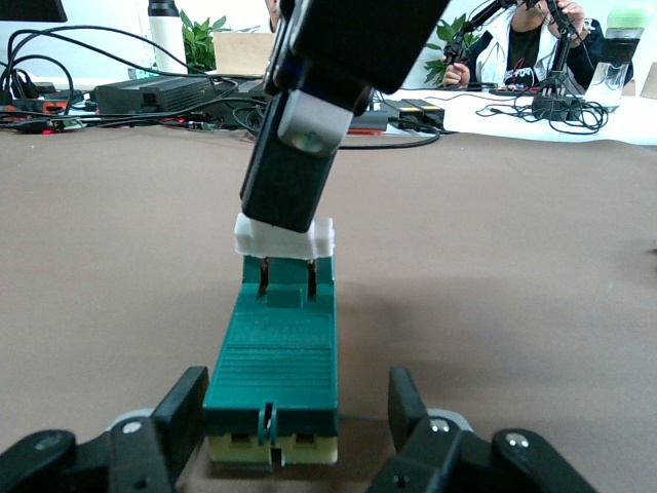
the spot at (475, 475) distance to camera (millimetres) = 103
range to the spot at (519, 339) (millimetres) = 198
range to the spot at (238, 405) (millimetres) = 126
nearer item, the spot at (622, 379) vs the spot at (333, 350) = spot at (333, 350)
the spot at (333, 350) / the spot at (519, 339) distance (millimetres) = 107
